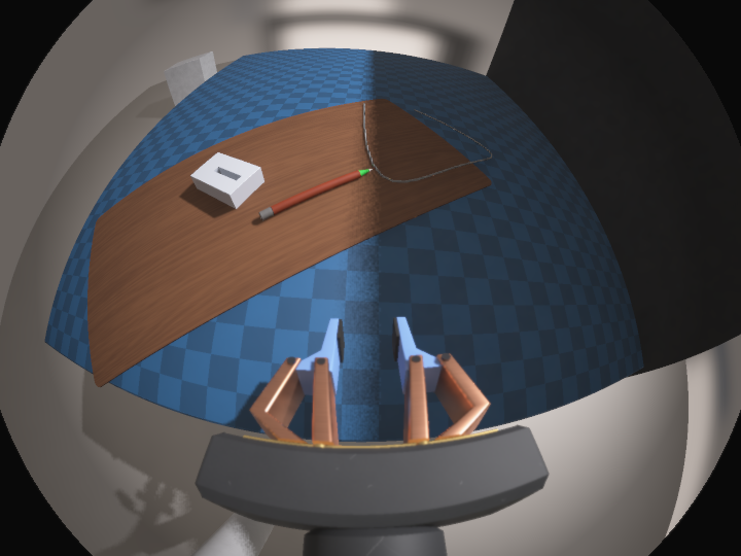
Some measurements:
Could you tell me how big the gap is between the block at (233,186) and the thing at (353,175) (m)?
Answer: 0.036 metres.
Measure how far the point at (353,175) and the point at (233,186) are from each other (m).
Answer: 0.139 metres.
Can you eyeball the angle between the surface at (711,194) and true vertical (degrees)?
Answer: 0°.
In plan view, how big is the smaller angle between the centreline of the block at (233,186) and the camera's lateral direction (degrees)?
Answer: 28°.
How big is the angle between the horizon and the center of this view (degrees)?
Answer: 64°.
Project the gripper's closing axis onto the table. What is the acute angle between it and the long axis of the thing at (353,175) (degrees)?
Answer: 34°.
